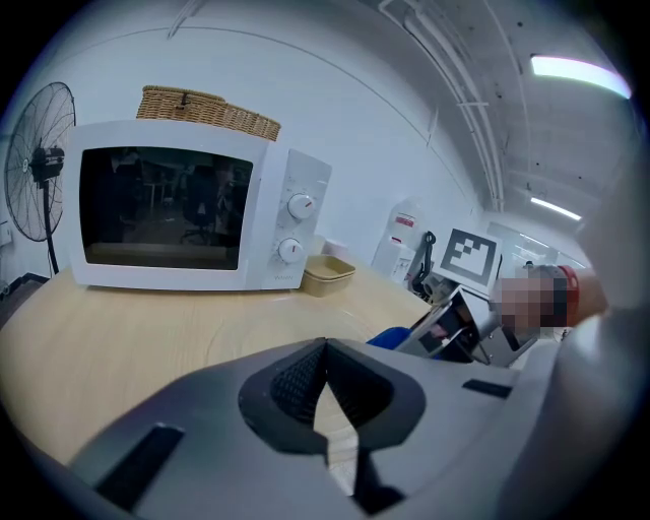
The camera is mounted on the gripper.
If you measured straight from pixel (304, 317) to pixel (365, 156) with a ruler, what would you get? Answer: 1.422 m
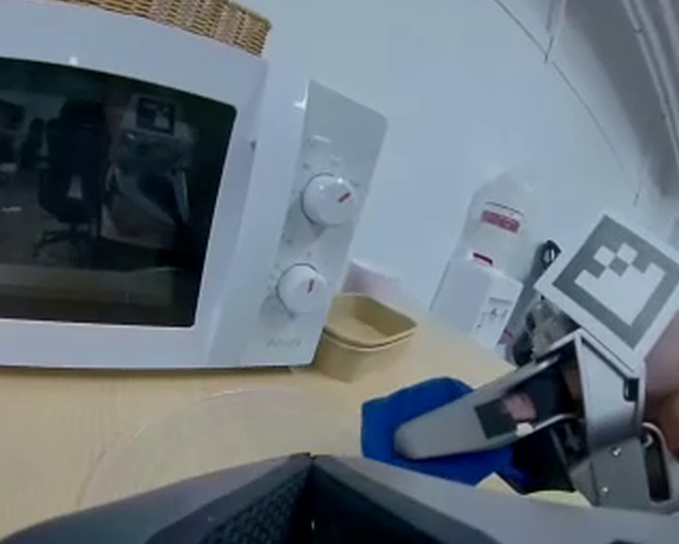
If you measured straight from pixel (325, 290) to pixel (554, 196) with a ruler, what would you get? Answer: 2.387 m
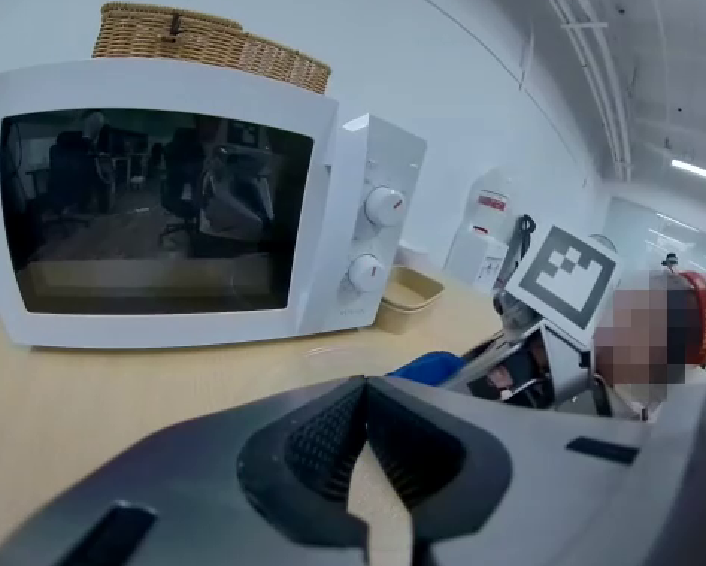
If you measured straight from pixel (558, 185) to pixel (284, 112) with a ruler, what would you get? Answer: 3.328 m
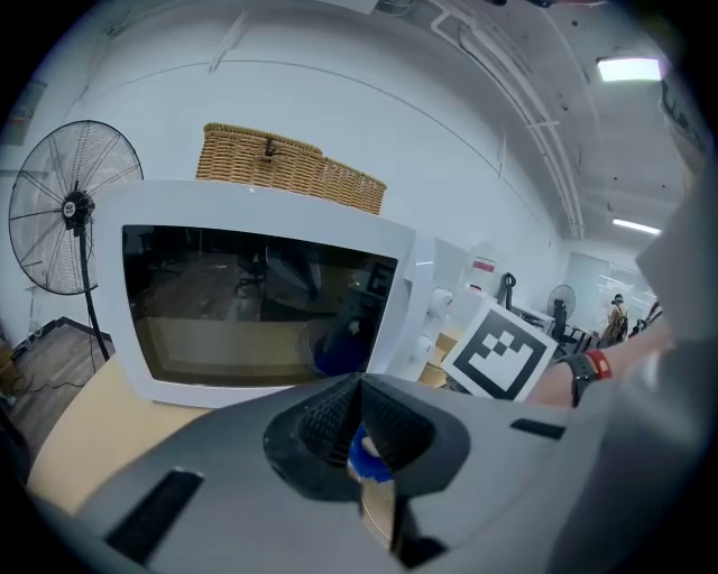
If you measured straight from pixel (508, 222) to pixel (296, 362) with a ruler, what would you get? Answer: 2.512 m
